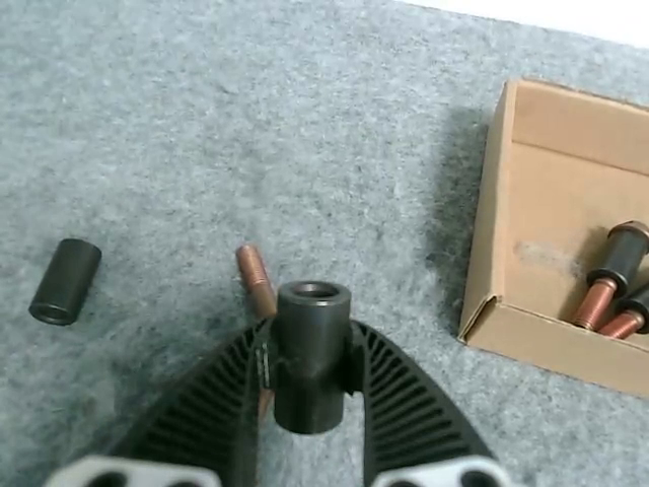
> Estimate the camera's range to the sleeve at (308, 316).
11.4cm.
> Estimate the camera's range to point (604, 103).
25.7cm.
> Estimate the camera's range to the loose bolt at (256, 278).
20.3cm.
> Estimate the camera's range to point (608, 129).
26.6cm.
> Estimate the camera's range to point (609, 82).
35.1cm.
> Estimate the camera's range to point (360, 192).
25.3cm.
